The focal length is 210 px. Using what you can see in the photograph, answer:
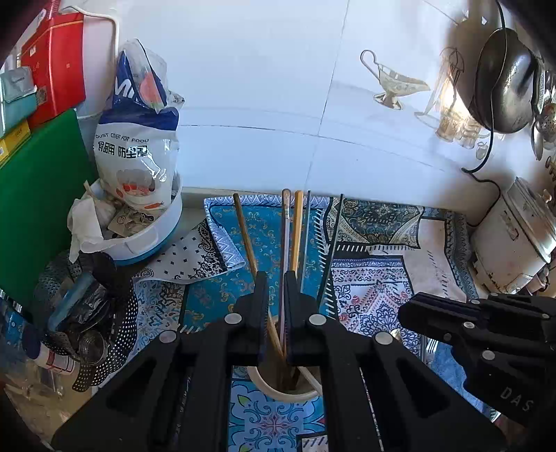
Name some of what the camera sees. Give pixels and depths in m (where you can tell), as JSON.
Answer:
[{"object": "cream cup", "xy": [278, 394], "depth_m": 0.144}, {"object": "patterned cloth", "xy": [365, 295], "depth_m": 0.323}, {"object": "rice cooker", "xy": [514, 236]}, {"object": "hanging pan", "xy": [504, 80]}, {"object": "green board", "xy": [34, 208]}, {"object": "perforated metal strainer", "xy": [118, 323], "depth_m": 0.199}]

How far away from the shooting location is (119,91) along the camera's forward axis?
0.14 metres

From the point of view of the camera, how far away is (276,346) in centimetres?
18.4

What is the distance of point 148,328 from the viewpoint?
0.779 feet

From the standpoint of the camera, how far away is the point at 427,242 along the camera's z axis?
1.403ft

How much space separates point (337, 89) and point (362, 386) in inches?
12.79

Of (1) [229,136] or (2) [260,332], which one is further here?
(1) [229,136]

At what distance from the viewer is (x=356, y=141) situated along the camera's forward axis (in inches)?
12.46

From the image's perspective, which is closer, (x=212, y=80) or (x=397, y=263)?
(x=212, y=80)

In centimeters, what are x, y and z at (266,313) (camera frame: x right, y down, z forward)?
(-0.5, 3.8, 8.5)

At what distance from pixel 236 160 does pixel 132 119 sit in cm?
19.1

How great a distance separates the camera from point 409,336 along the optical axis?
27.1 centimetres

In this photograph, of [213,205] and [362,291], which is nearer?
[362,291]

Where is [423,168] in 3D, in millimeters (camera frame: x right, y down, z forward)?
(287, -110, 343)

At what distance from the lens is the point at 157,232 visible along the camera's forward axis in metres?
0.25

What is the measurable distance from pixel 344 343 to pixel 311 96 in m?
0.30

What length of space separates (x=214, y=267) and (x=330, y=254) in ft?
0.65

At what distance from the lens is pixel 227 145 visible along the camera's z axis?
0.32 metres
